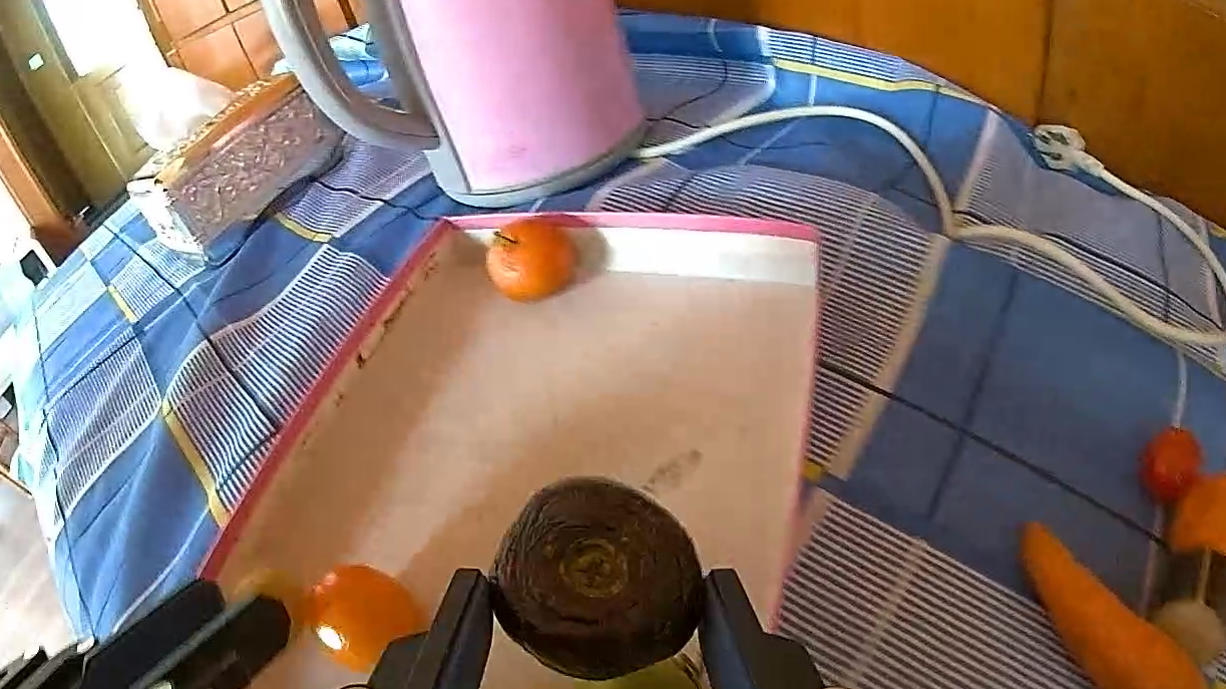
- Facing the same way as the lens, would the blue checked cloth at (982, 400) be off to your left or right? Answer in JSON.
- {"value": "right"}
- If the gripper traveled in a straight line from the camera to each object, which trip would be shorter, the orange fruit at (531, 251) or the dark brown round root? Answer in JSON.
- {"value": "the dark brown round root"}
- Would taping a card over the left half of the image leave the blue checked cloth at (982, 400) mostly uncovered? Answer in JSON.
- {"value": "yes"}
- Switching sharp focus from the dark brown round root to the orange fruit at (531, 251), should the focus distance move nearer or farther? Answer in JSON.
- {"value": "farther"}
